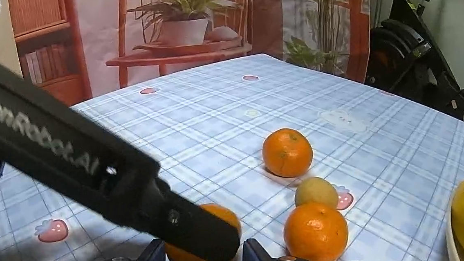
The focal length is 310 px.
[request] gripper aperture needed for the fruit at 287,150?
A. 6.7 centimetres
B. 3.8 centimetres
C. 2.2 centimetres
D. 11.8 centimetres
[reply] B
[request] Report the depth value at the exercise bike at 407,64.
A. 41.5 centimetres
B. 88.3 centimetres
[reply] B
